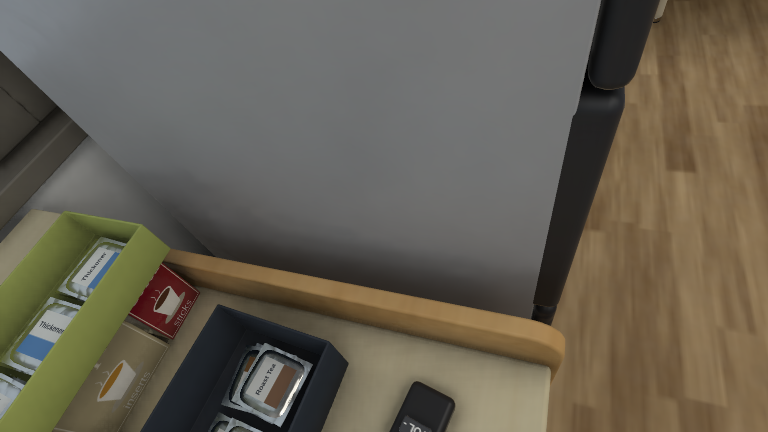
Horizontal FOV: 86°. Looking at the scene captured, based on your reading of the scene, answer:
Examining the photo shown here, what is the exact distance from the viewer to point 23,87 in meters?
0.538

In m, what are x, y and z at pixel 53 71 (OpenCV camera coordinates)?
(-0.337, -0.147, 0.422)

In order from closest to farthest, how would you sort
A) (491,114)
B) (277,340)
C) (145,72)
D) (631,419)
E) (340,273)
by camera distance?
(491,114)
(145,72)
(277,340)
(340,273)
(631,419)

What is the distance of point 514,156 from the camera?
332 millimetres

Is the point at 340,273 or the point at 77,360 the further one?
the point at 340,273

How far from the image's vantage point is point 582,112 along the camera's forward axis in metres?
0.281

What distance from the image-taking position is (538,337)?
15.83 inches

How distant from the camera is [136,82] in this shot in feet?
1.302

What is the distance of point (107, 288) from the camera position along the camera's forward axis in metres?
0.407

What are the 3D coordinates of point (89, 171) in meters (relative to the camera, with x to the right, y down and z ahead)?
(-0.426, -0.064, 0.600)

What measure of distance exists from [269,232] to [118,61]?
0.282 meters

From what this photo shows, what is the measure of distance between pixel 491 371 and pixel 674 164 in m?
1.443

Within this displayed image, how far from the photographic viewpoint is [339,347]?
1.631ft

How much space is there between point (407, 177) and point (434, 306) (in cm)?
14.3

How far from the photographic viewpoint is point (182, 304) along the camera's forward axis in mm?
555

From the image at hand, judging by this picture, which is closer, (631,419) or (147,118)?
(147,118)

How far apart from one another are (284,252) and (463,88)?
0.431 metres

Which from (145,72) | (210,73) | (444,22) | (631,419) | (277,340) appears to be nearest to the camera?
(444,22)

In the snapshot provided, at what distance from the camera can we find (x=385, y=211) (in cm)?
45.7

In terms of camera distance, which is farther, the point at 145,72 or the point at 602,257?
the point at 602,257

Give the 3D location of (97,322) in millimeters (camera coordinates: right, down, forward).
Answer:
(-278, 103, 401)

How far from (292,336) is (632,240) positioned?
128.3 cm

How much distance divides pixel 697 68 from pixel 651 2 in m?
1.992
